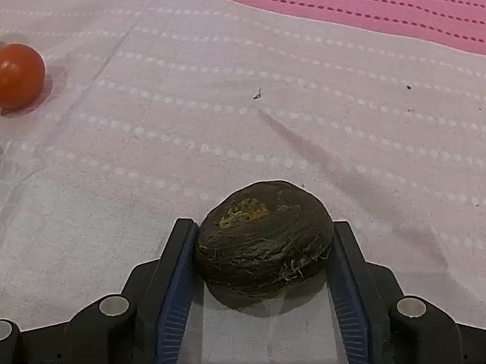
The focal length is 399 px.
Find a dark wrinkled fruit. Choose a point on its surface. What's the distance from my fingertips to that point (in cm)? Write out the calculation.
Where the fingertips would meet: pixel (264, 237), depth ≈ 12.9 cm
Dark wrinkled fruit: pixel (263, 242), depth ≈ 9.9 cm
Ahead = object depth - fingertip depth = 9.9 - 12.9 = -3.0 cm
Right of the fingertips ≈ -0.1 cm
Down from the fingertips ≈ -0.7 cm
Distance = √(ahead² + right² + down²) = √((-3.0)² + (-0.1)² + (-0.7)²) = 3.1 cm
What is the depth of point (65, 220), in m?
0.129
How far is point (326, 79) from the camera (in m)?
0.180
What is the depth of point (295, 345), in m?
0.107
